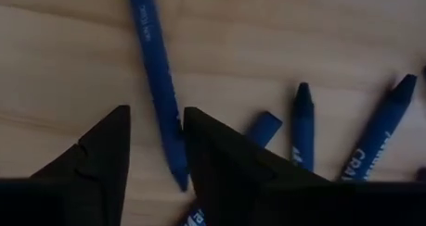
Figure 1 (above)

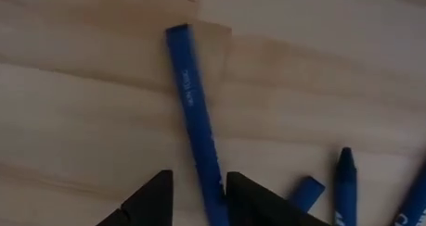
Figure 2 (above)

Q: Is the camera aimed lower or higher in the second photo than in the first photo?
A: higher
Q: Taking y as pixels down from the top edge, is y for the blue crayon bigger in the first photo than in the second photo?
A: no
